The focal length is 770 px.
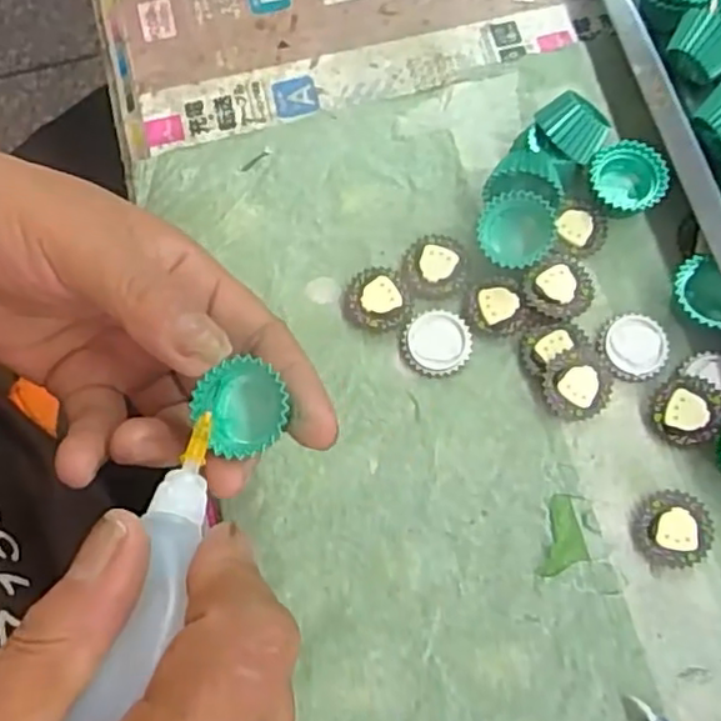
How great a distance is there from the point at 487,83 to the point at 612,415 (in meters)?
0.17

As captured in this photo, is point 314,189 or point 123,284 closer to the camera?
point 123,284

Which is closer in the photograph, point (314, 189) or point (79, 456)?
point (79, 456)

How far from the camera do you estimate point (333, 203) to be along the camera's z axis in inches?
13.56

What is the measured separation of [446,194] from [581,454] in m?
0.13

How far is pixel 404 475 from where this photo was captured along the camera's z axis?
306 mm

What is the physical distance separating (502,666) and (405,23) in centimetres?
29.2

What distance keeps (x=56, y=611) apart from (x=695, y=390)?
245 mm

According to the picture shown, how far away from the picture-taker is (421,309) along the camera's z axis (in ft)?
1.06

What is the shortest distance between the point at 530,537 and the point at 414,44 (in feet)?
0.77

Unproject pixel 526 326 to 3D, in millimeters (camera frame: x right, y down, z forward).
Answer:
(69, -14, 320)

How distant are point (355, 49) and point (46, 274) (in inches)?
7.74

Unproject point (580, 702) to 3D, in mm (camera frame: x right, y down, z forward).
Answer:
(80, 125, 280)

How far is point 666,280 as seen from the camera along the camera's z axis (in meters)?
0.33

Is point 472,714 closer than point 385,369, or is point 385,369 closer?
point 472,714

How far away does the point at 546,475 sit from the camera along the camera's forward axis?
307mm

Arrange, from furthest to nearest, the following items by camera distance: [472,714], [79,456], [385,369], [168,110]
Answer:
[168,110] > [385,369] > [472,714] > [79,456]

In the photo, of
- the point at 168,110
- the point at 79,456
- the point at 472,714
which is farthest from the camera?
the point at 168,110

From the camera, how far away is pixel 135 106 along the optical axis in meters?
0.36

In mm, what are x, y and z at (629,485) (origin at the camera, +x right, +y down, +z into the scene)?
(107, 50, 306)

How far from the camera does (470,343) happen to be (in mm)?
320

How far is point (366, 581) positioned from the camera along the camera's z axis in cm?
29.4

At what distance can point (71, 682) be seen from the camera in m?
0.17
